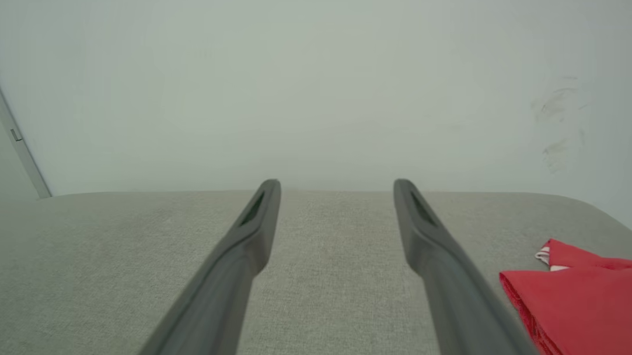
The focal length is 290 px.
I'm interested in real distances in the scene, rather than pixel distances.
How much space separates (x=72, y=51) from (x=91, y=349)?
0.784 m

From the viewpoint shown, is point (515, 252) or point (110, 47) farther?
point (110, 47)

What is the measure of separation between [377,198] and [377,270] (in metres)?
0.183

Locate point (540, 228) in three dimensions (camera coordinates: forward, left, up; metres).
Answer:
(0.360, -0.299, -0.068)

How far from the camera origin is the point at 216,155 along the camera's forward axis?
755 mm

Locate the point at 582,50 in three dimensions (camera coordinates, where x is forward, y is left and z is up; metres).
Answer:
(0.485, -0.502, 0.240)

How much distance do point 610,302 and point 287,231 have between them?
0.343 m

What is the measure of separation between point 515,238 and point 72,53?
102.7 centimetres

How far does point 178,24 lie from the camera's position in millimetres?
639

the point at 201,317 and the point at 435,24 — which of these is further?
the point at 435,24

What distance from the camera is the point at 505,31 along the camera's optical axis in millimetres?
505

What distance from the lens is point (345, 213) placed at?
43.2cm

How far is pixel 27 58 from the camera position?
2.498ft

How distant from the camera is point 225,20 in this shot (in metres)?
0.612

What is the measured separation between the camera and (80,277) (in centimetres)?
34.9

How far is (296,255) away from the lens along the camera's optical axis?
0.346 m

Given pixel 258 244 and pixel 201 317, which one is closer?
pixel 201 317

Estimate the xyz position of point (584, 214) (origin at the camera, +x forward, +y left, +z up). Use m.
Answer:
(0.389, -0.397, -0.056)

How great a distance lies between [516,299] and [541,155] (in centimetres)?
46.9

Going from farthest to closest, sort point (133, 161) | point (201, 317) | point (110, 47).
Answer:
point (133, 161) → point (110, 47) → point (201, 317)

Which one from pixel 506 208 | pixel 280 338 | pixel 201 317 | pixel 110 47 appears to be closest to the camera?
pixel 201 317

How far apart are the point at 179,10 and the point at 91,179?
59.9cm

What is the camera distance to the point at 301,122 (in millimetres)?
669
